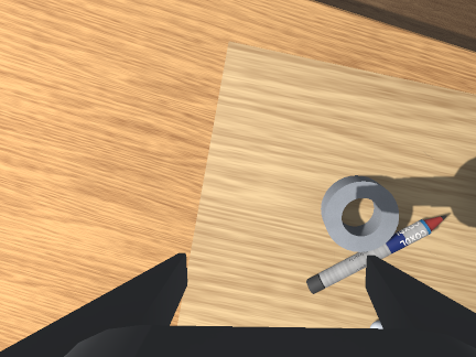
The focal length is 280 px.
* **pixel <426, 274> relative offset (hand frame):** Right 13.4 cm, down 8.0 cm and forward 11.9 cm
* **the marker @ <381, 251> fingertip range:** 14.7 cm
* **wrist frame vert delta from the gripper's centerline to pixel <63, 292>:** Down 10.1 cm
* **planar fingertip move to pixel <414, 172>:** Right 11.7 cm and up 1.3 cm
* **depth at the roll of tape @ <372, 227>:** 23.4 cm
